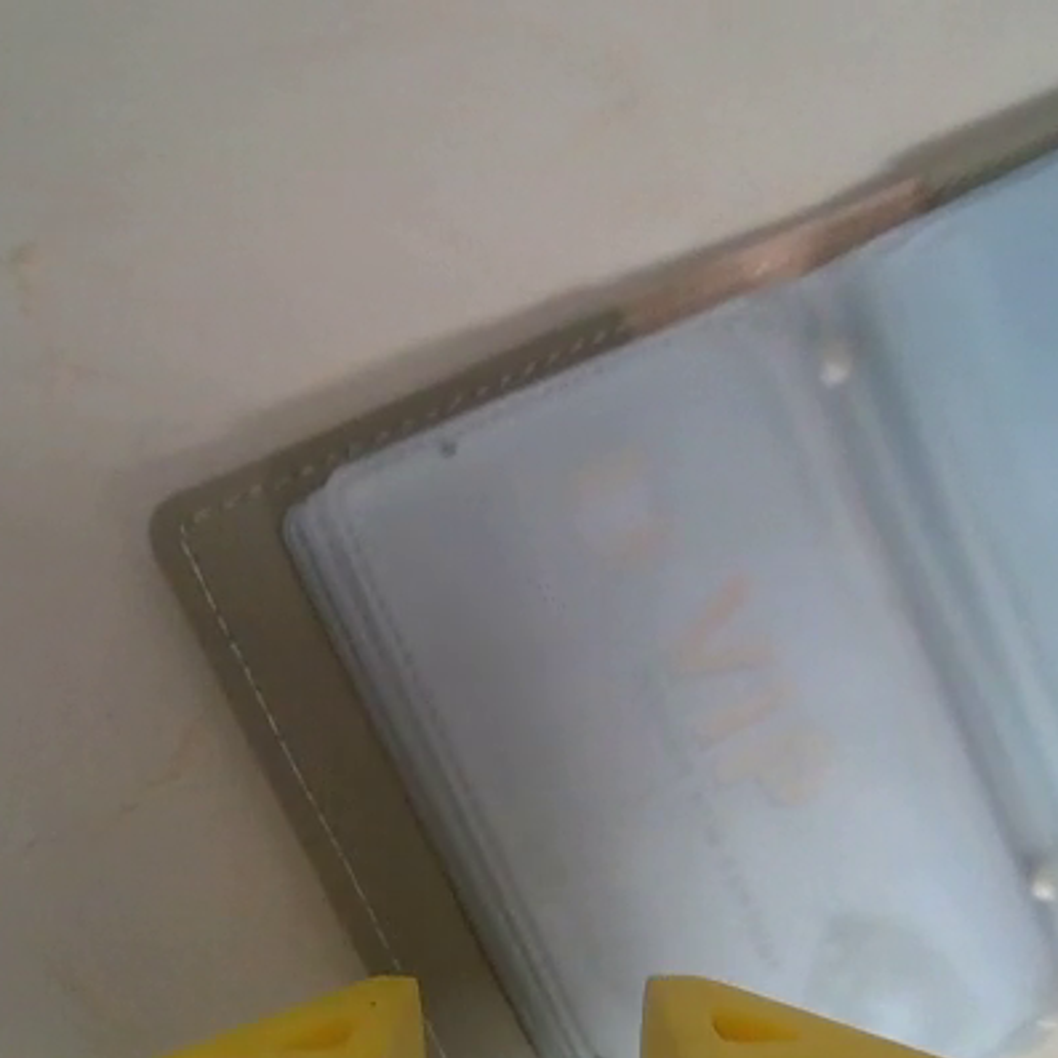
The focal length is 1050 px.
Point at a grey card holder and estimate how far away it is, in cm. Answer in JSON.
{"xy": [702, 638], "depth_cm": 11.6}
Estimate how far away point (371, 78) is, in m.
0.117
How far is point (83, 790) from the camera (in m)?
0.113
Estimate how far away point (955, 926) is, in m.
0.124
